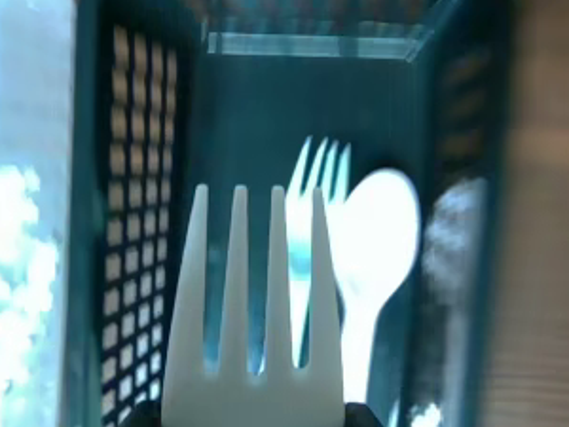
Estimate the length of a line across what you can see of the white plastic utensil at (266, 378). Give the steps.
Real size ~ 2.5 cm
Endpoints: (166, 376), (341, 380)
Apparent size = sqrt((341 - 166)**2 + (380 - 376)**2) = 175 px
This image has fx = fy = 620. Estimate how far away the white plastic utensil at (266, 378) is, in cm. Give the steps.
Depth = focal length * real size / apparent size = 620 * 2.5 / 175 = 8.9 cm
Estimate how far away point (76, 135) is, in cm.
19.1
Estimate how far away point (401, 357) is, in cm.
25.8
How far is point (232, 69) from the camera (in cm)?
26.1
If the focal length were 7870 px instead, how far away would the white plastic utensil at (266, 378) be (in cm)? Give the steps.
Depth = focal length * real size / apparent size = 7870 * 2.5 / 175 = 112.4 cm
